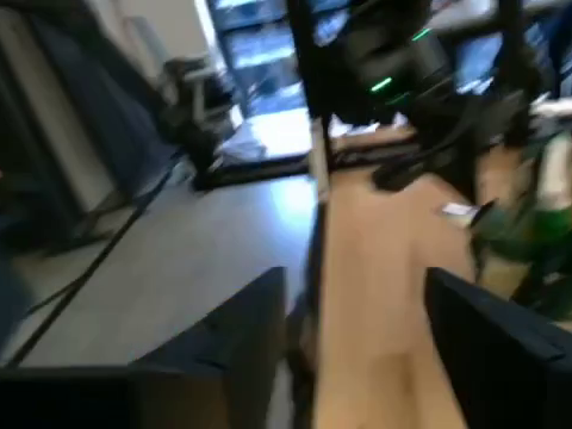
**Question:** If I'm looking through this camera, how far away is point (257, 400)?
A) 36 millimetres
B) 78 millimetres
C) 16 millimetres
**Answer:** B

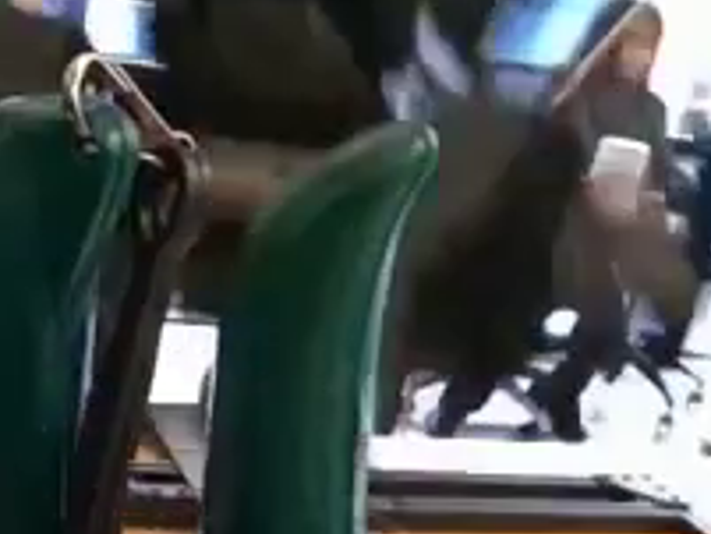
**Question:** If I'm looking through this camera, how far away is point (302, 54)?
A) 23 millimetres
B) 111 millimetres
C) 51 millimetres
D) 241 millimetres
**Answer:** D

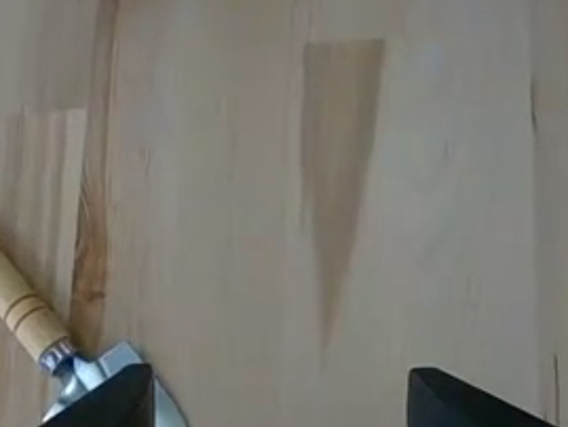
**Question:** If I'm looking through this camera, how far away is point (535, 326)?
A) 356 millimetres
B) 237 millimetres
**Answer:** B

